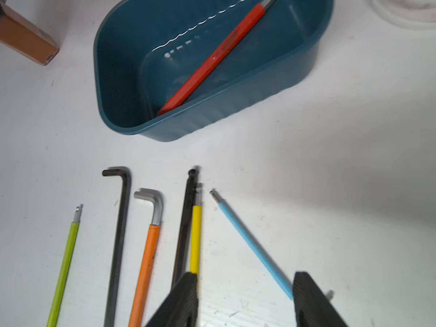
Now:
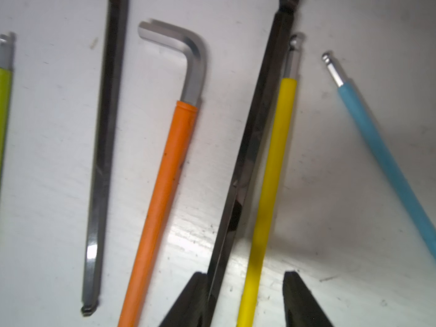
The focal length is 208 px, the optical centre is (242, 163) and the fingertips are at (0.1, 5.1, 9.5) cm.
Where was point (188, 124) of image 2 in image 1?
[155, 235]
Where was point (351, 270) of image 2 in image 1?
[244, 306]
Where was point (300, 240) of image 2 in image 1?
[215, 291]
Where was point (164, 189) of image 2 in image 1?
[145, 272]
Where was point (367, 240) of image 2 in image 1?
[248, 284]
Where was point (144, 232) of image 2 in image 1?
[134, 300]
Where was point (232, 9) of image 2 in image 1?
[172, 178]
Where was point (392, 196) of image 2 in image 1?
[255, 255]
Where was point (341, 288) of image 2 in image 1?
[241, 319]
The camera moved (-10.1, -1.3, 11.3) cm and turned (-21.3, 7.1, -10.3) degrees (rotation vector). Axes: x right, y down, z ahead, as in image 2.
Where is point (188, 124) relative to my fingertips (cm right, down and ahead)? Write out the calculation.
In image 1: (155, 235)
Lens distortion: small
With the camera's turn undone = (155, 235) rotated by (21.3, -7.1, 10.3) degrees = (122, 138)
Parallax in x = 122 - 188 = -66 px
Pixels from centre = 122 - 242 = -120 px
Depth = (focal length * move right - pixels from centre * move ahead) / parallax = (208 * (-10.1) - (-120) * 11.3) / (-66) = (-2100.8 - (-1356)) / (-66) = -744.8 / (-66) = 11.3 cm
Right of the camera ≈ -2.9 cm
Down from the camera ≈ -1.9 cm
From the fingertips = (right, down, depth) - fingertips = (-2.9, -1.9, 11.3) - (0.1, 5.1, 9.5) = (-3.0, -7.0, 1.8) cm
Would the fingertips close on that exact spot? no
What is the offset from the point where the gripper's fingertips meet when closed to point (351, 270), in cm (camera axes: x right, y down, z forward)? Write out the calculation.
In image 1: (244, 306)
Lens distortion: small
With the camera's turn undone = (244, 306) rotated by (21.3, -7.1, 10.3) degrees = (204, 209)
Parallax in x = 204 - 351 = -147 px
Pixels from centre = 204 - 242 = -38 px
Depth = (focal length * move right - pixels from centre * move ahead) / parallax = (208 * (-10.1) - (-38) * 11.3) / (-147) = (-2100.8 - (-429.4)) / (-147) = -1671.4 / (-147) = 11.4 cm
Right of the camera ≈ 6.0 cm
Down from the camera ≈ 5.5 cm
From the fingertips = (right, down, depth) - fingertips = (6.0, 5.5, 11.4) - (0.1, 5.1, 9.5) = (5.9, 0.4, 1.9) cm
Would the fingertips close on that exact spot? no
